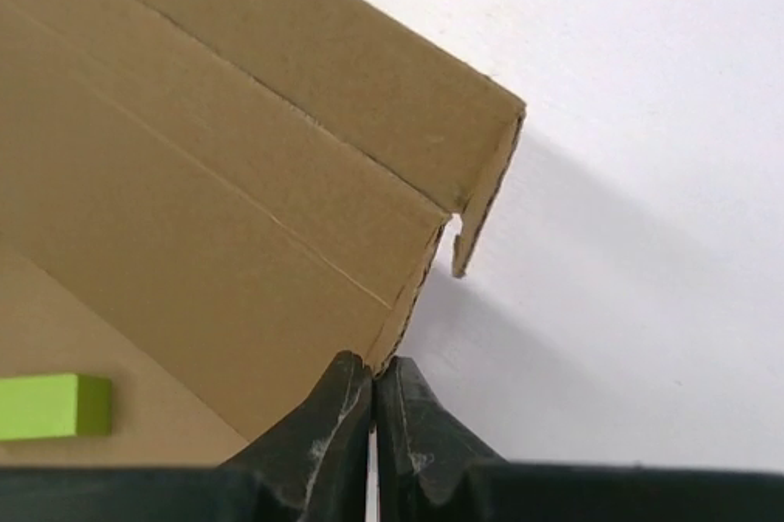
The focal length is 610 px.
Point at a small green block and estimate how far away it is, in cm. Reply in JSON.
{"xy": [58, 406], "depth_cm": 24.1}
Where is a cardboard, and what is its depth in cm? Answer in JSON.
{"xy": [230, 155], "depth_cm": 16.2}
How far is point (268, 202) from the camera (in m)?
0.162
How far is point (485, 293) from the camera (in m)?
0.264
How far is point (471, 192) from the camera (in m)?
0.132
